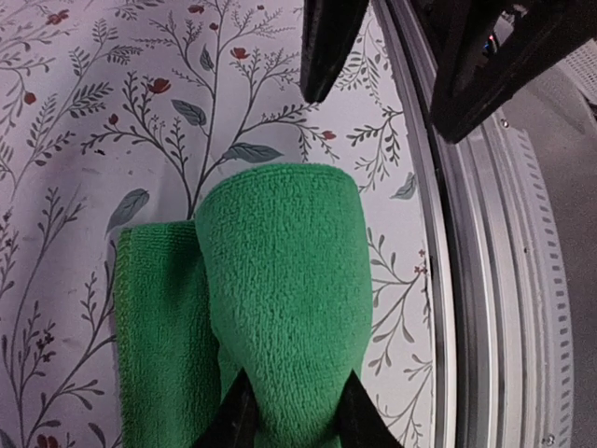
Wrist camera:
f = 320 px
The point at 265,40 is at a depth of 19 cm.
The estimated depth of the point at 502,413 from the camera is 15 cm.
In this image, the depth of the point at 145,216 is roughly 13 cm.
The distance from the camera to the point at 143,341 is 10 cm.
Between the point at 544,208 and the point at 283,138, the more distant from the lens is the point at 544,208.
